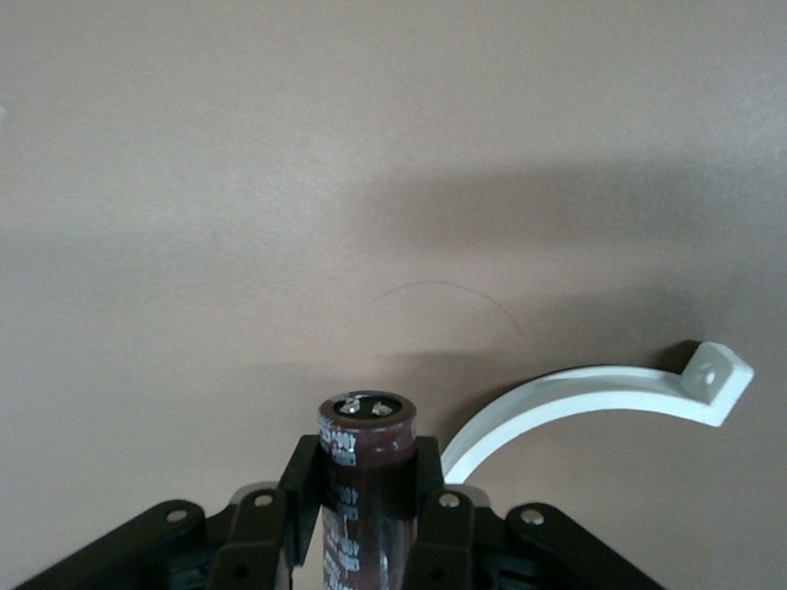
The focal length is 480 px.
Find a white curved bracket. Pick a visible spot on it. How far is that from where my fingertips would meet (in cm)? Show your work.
Where the fingertips would meet: pixel (367, 480), depth ~ 16.4 cm
White curved bracket: pixel (589, 392), depth ~ 18.0 cm
Forward = object depth - fingertip depth = 18.0 - 16.4 = 1.6 cm
Right of the fingertips ~ 8.3 cm
Down from the fingertips ~ -2.7 cm
Straight-line distance = sqrt(forward**2 + right**2 + down**2) = sqrt(1.6**2 + 8.3**2 + (-2.7)**2) = 8.9 cm
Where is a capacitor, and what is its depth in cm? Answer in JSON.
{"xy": [365, 430], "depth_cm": 13.1}
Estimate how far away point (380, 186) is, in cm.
19.3
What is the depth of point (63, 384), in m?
0.224
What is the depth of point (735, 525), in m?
0.210
